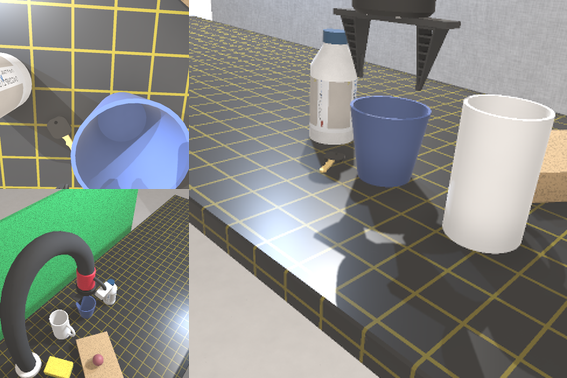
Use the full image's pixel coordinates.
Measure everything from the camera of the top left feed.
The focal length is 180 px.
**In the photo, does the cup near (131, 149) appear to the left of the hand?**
No

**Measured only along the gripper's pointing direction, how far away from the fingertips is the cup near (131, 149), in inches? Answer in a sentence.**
Moving straight along its axis, the tool tip reaches the level of the cup near (131, 149) after 3.2 inches.

